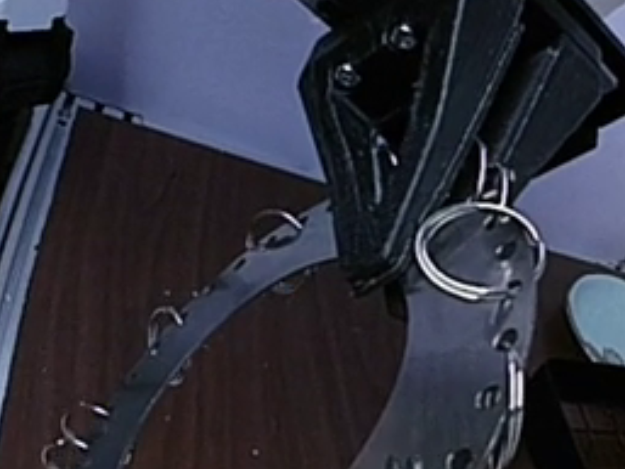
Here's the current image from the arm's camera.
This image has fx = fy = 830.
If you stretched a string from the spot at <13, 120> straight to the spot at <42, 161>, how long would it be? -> 10 cm
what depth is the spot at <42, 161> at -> 66 cm
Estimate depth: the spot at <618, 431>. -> 68 cm
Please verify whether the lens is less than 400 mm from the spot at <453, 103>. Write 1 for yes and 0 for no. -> 1
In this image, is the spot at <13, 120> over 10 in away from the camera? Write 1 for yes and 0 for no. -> 1
